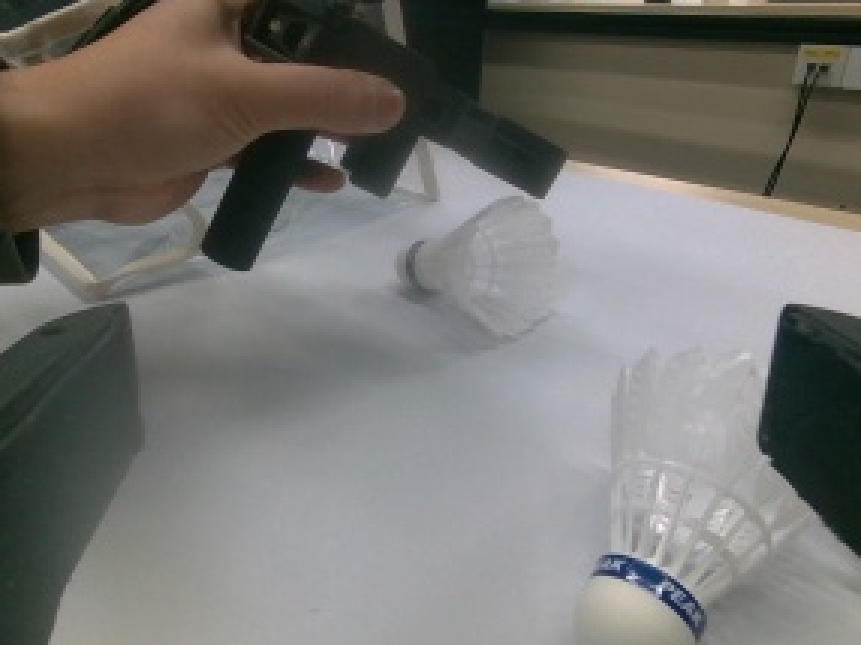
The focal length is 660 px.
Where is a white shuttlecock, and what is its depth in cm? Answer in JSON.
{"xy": [708, 507], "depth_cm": 15.1}
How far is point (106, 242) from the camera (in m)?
0.413
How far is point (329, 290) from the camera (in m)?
0.347
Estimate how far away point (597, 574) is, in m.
0.152
